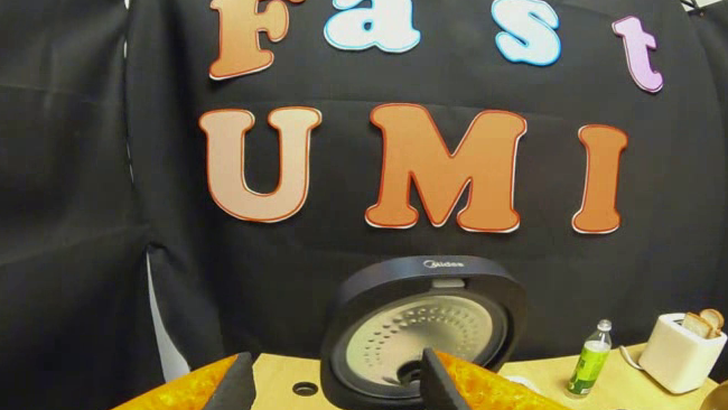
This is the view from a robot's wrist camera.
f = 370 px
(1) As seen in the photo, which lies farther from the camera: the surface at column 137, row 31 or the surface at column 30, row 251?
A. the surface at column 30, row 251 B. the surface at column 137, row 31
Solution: B
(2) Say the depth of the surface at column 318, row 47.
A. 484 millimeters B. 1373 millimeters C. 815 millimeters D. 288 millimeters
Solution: C
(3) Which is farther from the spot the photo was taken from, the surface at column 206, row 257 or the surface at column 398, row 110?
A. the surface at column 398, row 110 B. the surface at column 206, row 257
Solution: B
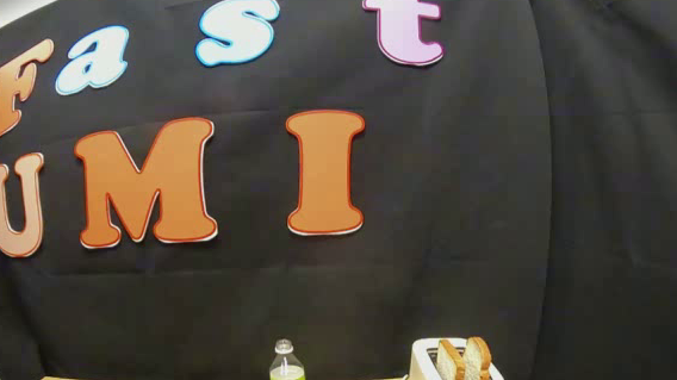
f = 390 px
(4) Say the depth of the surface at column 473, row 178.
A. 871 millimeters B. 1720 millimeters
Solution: A
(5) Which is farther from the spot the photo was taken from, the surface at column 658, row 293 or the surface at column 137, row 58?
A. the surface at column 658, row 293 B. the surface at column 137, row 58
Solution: B
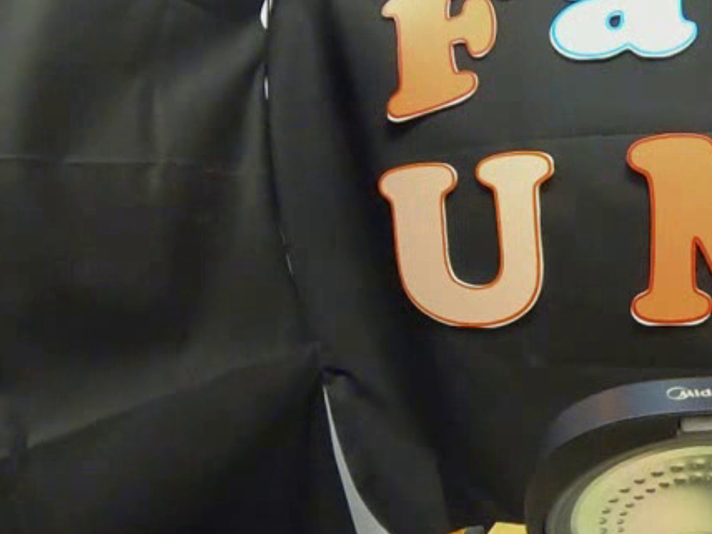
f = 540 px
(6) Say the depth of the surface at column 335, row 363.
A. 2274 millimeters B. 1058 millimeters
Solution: B
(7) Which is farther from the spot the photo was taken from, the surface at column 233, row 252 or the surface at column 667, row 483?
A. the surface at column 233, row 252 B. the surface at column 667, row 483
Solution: A
